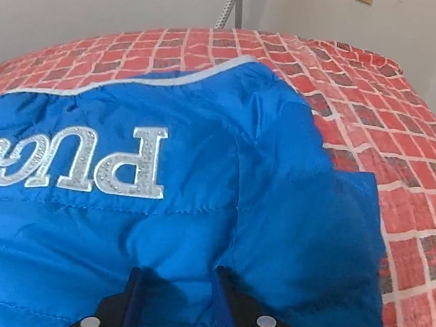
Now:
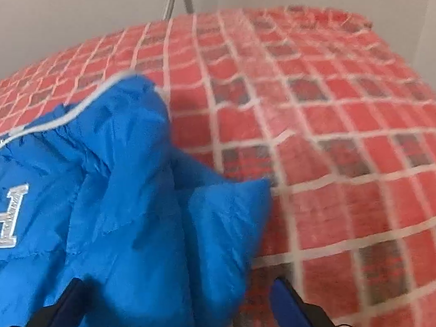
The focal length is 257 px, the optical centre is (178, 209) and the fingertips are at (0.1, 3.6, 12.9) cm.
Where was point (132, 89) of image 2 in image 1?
[262, 73]
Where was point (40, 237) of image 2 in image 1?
[207, 189]
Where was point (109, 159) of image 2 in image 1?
[251, 129]
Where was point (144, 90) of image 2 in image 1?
[275, 79]
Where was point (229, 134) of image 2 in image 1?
[323, 137]
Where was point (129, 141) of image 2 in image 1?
[278, 116]
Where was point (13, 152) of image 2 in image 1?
[115, 95]
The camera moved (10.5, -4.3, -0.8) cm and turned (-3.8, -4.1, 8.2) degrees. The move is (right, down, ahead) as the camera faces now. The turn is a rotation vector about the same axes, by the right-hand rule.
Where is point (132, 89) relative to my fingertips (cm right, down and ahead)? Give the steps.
Same point in image 1: (262, 73)
Lens distortion: too large to triangulate
Estimated depth: about 18.1 cm
Right of the camera: about -3.6 cm
Down from the camera: about -9.3 cm
Offset = (right, down, depth) - fingertips = (-3.6, -9.3, 18.1) - (0.1, 3.6, 12.9) = (-3.7, -12.9, 5.2) cm
If I closed now, would that point be between the fingertips? no
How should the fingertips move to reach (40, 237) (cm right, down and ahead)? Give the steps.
Same point in image 1: (207, 189)
Lens distortion: too large to triangulate
Estimated depth: about 13.9 cm
Right of the camera: about -8.4 cm
Down from the camera: about 1.7 cm
Offset = (right, down, depth) - fingertips = (-8.4, 1.7, 13.9) - (0.1, 3.6, 12.9) = (-8.5, -1.9, 1.0) cm
If I closed now, would that point be between the fingertips? no
